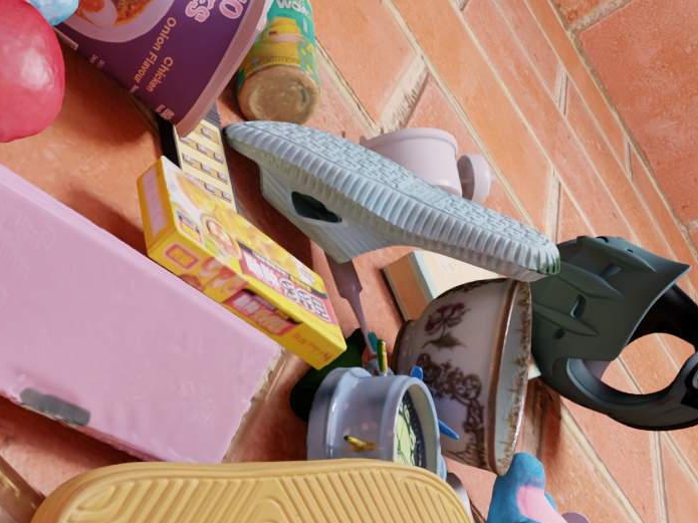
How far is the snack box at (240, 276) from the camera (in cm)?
57.0
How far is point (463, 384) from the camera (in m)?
0.69
